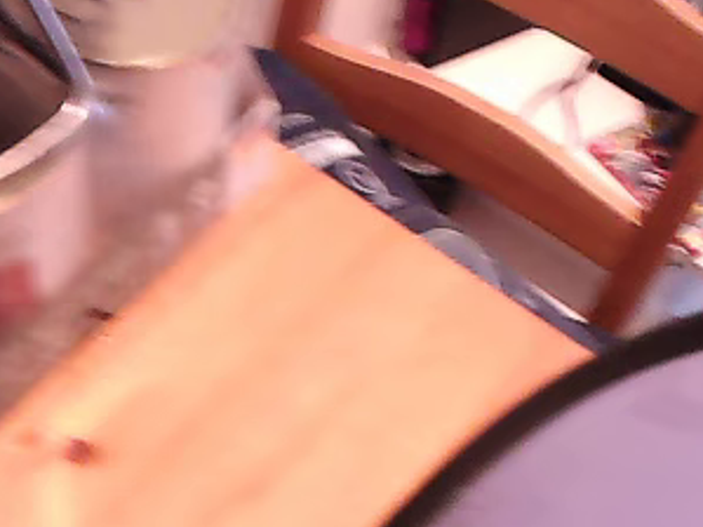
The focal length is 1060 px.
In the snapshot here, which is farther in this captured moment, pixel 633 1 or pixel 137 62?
pixel 633 1

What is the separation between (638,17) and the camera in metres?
0.74

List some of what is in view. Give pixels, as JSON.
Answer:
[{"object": "wooden chair", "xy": [591, 36]}]

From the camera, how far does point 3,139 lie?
16.55 inches

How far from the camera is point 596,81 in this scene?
1.41 m

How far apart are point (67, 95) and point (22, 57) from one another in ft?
0.11

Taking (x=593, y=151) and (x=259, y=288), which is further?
(x=593, y=151)

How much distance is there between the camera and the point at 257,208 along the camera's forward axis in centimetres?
58.7

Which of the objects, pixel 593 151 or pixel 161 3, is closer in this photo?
pixel 161 3

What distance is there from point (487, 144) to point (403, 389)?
382 mm

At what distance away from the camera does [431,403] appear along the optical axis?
523mm

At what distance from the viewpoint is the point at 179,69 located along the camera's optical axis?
47.1 centimetres

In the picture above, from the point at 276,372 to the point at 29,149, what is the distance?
0.17 meters

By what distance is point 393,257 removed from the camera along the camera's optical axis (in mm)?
582

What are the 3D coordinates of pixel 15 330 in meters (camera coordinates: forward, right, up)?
(0.457, -0.145, -0.029)

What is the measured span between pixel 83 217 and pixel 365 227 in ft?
0.58

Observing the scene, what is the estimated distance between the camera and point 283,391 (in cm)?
51.3

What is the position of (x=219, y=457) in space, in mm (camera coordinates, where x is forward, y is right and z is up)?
(483, -61, -89)
